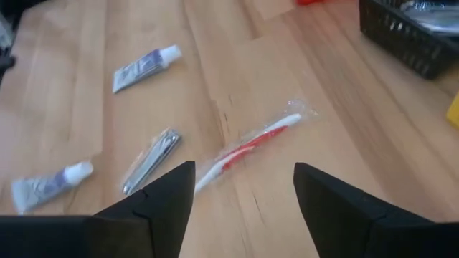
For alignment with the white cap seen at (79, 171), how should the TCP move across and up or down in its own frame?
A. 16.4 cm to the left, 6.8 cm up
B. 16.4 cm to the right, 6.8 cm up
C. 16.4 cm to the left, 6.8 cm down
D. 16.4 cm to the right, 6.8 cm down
C. 16.4 cm to the left, 6.8 cm down

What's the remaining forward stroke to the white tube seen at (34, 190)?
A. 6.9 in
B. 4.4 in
B. 4.4 in

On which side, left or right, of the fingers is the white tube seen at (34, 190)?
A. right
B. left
B. left

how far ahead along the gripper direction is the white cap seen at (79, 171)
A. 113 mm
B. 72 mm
A. 113 mm

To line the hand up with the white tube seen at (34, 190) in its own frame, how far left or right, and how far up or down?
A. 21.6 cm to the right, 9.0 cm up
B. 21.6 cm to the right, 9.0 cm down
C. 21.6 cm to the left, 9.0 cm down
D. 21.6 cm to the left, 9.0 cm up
C. 21.6 cm to the left, 9.0 cm down

